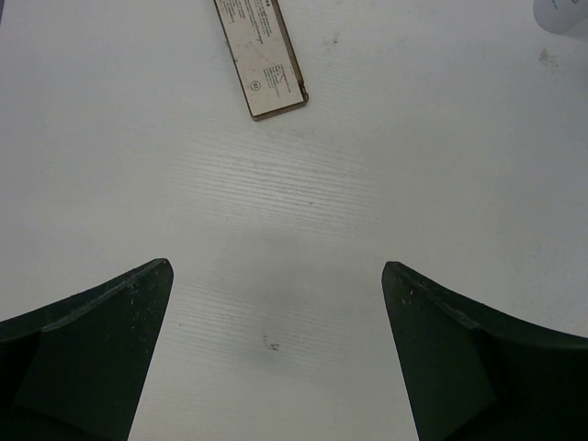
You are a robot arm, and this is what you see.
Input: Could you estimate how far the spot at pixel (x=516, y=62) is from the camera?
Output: 31.9 cm.
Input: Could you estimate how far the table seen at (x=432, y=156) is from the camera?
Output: 31.7 cm.
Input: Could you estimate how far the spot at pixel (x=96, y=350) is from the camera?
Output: 9.3 cm.
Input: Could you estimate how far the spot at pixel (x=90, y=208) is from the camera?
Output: 30.9 cm.
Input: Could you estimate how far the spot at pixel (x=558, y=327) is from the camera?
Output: 32.1 cm.
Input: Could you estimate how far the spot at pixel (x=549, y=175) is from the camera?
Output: 32.0 cm.
